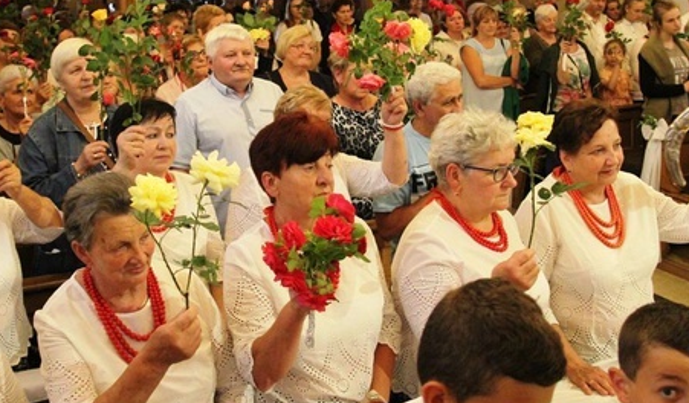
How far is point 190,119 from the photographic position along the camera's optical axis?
12.9 feet

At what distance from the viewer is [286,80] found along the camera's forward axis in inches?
177

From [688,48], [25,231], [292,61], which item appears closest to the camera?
[25,231]

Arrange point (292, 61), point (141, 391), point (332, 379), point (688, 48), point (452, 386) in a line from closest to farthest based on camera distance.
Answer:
point (452, 386) → point (141, 391) → point (332, 379) → point (292, 61) → point (688, 48)

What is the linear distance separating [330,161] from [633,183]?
1.12 meters

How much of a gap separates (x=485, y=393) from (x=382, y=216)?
2.08m

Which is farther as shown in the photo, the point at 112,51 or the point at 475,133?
the point at 112,51

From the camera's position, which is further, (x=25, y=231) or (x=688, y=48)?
(x=688, y=48)

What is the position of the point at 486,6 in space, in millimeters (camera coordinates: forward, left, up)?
(6640, -966, 1329)

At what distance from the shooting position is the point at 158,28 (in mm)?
5426

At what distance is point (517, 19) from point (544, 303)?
427cm

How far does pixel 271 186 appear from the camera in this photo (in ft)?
8.11

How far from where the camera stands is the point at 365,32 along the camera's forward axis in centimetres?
360

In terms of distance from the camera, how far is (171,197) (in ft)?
6.15

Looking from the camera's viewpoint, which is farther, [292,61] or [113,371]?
[292,61]

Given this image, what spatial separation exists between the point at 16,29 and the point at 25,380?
169 inches

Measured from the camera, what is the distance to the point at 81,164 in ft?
10.4

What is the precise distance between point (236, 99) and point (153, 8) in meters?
0.81

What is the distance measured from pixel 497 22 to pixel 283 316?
496 centimetres

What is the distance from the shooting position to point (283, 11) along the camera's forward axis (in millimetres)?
12043

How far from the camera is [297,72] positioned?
14.8 ft

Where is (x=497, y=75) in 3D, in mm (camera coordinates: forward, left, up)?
(6609, -1035, 856)

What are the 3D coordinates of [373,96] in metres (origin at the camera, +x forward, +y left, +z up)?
(3.84, -0.11, 0.42)
